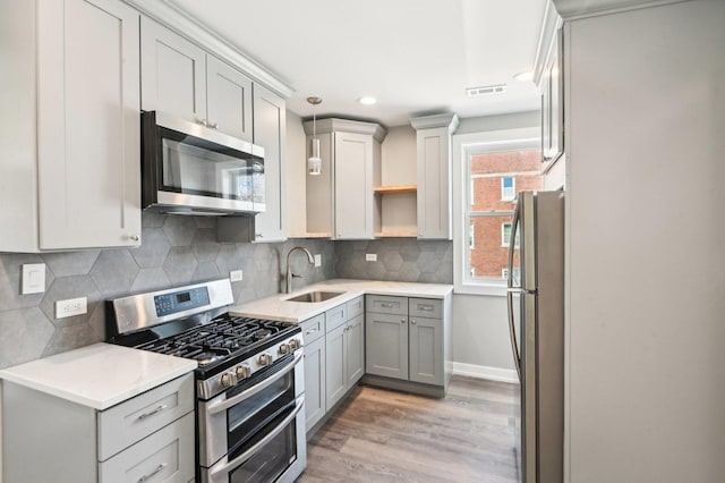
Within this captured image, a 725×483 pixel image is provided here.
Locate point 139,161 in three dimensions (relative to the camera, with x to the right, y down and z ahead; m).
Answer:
(-1.03, -0.37, 1.61)

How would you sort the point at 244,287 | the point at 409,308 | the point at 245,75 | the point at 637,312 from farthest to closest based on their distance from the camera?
the point at 409,308 → the point at 244,287 → the point at 245,75 → the point at 637,312

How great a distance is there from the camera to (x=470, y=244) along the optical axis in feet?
12.0

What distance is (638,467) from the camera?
5.06 feet

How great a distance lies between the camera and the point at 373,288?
3.38 m

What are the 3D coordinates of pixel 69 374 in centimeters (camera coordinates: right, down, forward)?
(-113, 51, 134)

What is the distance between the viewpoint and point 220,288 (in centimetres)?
234

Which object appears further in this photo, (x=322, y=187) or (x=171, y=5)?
(x=322, y=187)

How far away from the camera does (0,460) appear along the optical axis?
1390 mm

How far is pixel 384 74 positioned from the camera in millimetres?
2514

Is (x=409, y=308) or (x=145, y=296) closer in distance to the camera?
(x=145, y=296)

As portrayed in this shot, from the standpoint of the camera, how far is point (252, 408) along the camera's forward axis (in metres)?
1.75

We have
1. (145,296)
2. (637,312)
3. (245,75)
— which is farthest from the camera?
(245,75)

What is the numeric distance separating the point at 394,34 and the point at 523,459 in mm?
2396

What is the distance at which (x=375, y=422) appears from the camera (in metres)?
2.73

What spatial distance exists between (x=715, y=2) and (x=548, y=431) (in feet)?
6.61

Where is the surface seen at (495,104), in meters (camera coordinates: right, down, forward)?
(1.22, -1.25, 3.18)

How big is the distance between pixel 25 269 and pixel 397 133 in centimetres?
323

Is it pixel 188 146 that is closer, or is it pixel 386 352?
pixel 188 146

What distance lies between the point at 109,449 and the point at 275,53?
217 centimetres

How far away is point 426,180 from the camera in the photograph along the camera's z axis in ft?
11.4

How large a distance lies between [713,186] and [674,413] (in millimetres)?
976

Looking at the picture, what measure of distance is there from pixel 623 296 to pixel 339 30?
6.49 feet
